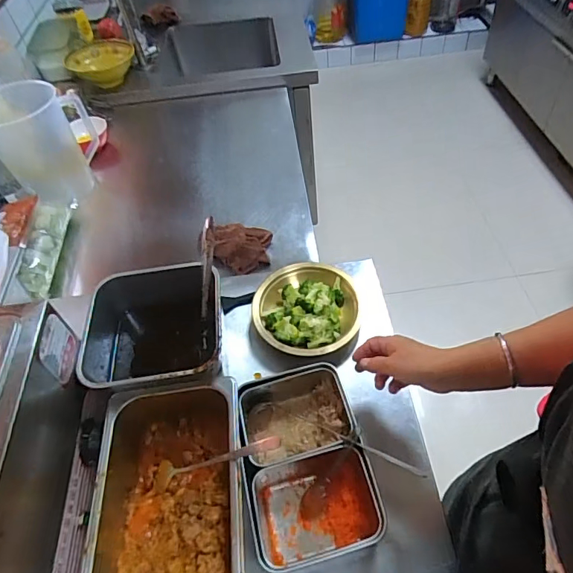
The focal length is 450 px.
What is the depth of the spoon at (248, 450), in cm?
52.9
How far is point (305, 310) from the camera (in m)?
0.705
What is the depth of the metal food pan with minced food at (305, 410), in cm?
61.1
